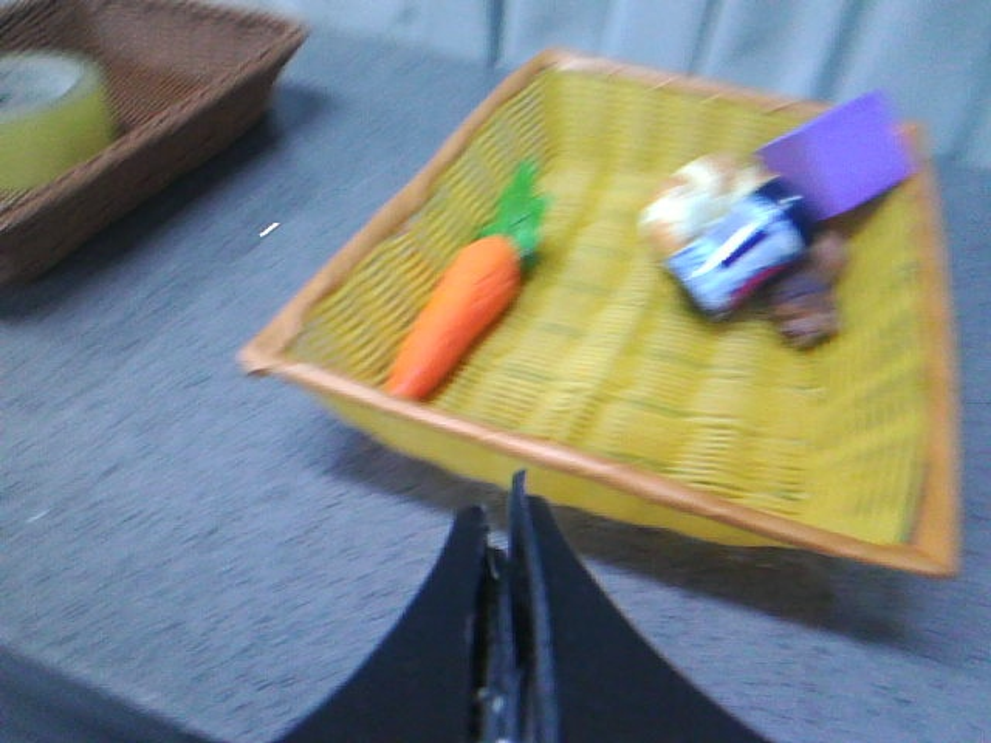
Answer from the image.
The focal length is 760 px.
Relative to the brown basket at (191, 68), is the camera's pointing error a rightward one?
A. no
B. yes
B.
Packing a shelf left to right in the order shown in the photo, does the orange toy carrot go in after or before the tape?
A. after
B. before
A.
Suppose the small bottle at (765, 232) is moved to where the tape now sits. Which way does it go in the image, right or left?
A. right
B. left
B.
